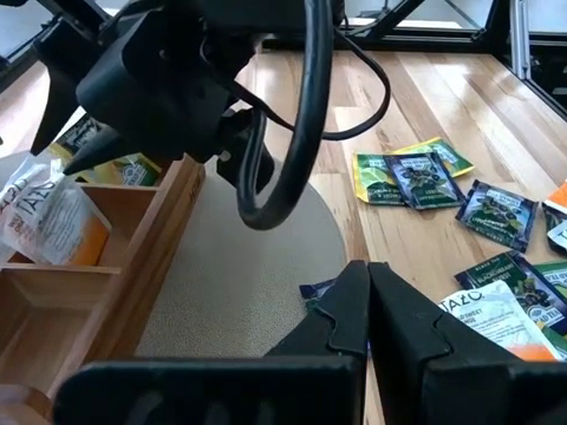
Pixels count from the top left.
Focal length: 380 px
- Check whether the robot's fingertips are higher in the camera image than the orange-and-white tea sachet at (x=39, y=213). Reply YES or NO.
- NO
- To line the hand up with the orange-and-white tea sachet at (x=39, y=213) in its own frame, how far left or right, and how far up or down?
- left 19.2 cm and down 2.1 cm
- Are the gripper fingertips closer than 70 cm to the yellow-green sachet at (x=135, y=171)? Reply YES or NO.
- YES
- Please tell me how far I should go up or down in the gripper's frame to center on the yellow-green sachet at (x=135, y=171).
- down 2.0 cm
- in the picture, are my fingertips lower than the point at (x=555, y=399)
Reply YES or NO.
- NO
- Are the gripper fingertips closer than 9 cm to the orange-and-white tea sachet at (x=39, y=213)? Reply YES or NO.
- NO
